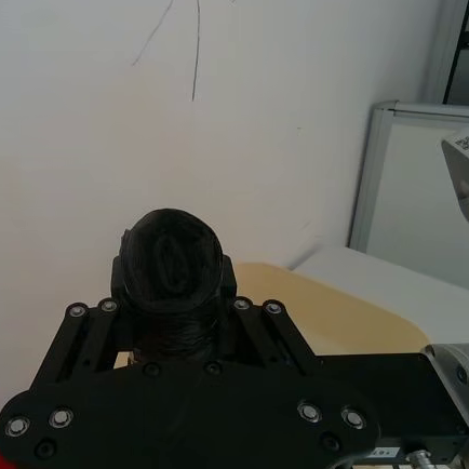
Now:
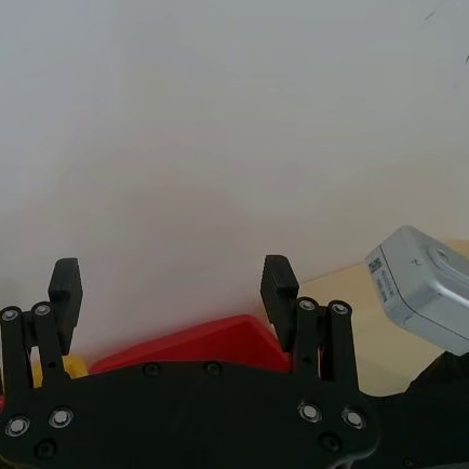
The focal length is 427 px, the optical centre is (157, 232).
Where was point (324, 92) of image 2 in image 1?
[35, 156]
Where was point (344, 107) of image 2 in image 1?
[67, 168]
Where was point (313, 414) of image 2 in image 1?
on the gripper
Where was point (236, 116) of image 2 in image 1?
out of view
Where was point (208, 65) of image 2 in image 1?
out of view
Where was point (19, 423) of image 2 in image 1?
on the gripper
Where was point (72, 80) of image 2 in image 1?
out of view
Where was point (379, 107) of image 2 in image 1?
[112, 159]
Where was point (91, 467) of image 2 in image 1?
on the gripper
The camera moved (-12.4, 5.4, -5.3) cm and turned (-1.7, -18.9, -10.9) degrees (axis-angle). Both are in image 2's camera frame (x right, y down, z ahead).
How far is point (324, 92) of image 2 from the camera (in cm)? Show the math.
In image 1: (35, 156)
Lens distortion: small
Corrected for the turn = (35, 156) rotated by (1.7, 18.9, 10.9) degrees = (195, 138)
Parallax in x = 195 - 324 = -129 px
Pixels from centre = 195 - 157 = 38 px
Depth = (focal length * move right - pixels from centre * move ahead) / parallax = (427 * (-12.4) - 38 * (-5.3)) / (-129) = (-5294.8 - (-201.4)) / (-129) = -5093.4 / (-129) = 39.5 cm
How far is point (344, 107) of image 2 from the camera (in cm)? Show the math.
In image 1: (67, 168)
Lens distortion: small
Corrected for the turn = (67, 168) rotated by (1.7, 18.9, 10.9) degrees = (223, 153)
Parallax in x = 223 - 344 = -121 px
Pixels from centre = 223 - 157 = 66 px
Depth = (focal length * move right - pixels from centre * move ahead) / parallax = (427 * (-12.4) - 66 * (-5.3)) / (-121) = (-5294.8 - (-349.8)) / (-121) = -4945 / (-121) = 40.9 cm
